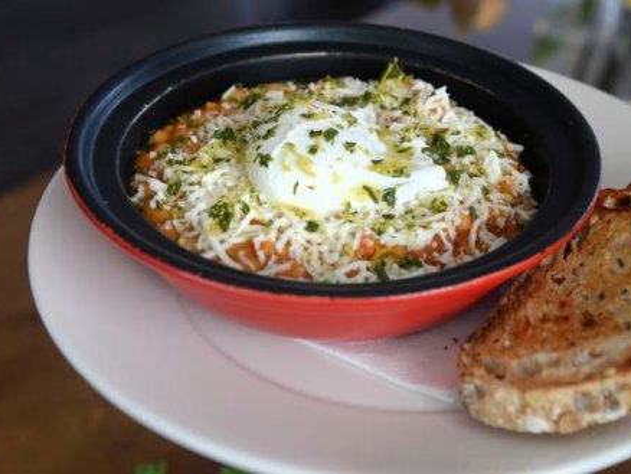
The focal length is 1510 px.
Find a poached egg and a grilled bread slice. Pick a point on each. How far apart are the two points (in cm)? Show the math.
Poached egg: at (337, 160), depth: about 53.8 cm
Grilled bread slice: at (598, 322), depth: about 51.3 cm
Gap across the image: about 10.6 cm
Depth gap = 53.8 - 51.3 = 2.5 cm
Total distance = sqrt(gap across the image^2 + depth gap^2) = sqrt(10.6^2 + 2.5^2) = 10.9 cm
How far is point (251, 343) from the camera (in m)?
0.522
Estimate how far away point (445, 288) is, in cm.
48.7
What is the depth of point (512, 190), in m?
0.564
